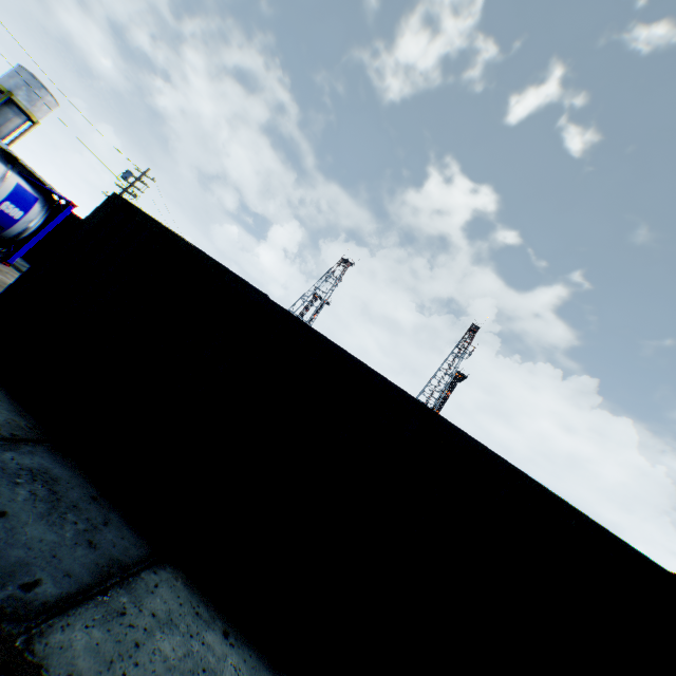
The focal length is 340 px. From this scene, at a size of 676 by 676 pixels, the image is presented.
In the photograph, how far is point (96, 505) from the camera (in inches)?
142

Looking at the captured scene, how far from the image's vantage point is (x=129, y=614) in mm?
2693

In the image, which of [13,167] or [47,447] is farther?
[13,167]

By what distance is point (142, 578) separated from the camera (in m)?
3.12

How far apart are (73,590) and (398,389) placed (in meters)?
3.43

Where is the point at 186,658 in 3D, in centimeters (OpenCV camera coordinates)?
(-121, 255, 269)

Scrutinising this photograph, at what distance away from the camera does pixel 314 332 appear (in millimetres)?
4477

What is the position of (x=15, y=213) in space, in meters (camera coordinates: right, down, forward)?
(-10.25, -3.94, 10.73)

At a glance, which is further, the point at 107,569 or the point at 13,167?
the point at 13,167

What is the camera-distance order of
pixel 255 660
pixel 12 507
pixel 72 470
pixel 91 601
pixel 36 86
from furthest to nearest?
pixel 36 86, pixel 72 470, pixel 255 660, pixel 12 507, pixel 91 601

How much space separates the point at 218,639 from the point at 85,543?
1.49m

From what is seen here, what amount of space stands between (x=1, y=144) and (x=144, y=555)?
1321 centimetres

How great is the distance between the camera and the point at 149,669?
2408mm

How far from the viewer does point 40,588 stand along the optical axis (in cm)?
239

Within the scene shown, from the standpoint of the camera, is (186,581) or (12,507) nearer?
(12,507)

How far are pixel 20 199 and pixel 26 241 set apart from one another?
4.77 ft

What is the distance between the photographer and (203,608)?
3307mm

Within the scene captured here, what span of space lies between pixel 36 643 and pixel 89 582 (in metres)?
0.65

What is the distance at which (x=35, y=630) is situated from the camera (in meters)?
2.13

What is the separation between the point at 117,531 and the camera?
3455mm

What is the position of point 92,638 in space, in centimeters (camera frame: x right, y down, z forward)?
(-169, 207, 233)

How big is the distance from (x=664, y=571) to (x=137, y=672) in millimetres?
4833

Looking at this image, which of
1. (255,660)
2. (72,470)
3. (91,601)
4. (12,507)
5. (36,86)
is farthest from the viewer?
(36,86)
